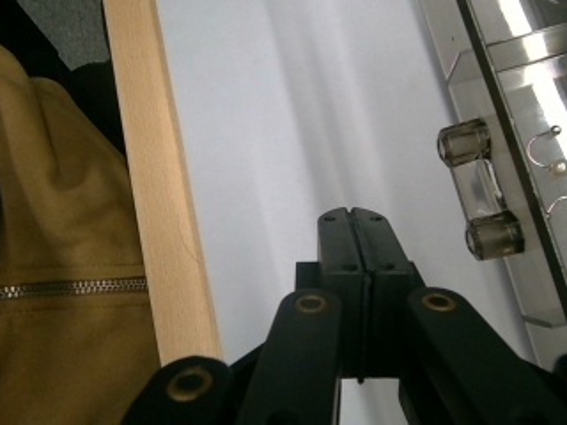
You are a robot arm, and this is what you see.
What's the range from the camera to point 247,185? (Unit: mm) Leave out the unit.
190
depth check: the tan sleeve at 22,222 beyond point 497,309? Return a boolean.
true
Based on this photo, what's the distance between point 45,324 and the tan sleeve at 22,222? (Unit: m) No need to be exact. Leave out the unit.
0.05
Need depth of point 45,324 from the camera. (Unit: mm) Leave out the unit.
207
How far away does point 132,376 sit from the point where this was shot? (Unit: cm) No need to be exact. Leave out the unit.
21
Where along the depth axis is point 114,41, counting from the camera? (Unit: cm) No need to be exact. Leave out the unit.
23
